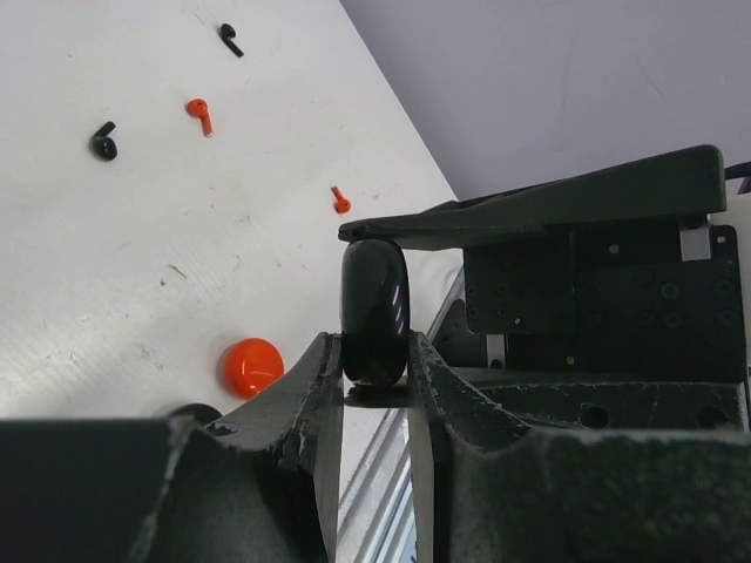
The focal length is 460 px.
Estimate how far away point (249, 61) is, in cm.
47.3
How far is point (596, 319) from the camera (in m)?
0.17
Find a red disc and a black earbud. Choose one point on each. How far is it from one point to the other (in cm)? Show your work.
Red disc: pixel (254, 364), depth ≈ 34.7 cm
Black earbud: pixel (102, 146), depth ≈ 32.0 cm
Gap across the image ≈ 18.7 cm
Depth gap = 34.7 - 32.0 = 2.7 cm
Straight-line distance = √(gap across the image² + depth gap²) = √(18.7² + 2.7²) = 18.9 cm
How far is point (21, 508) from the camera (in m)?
0.03
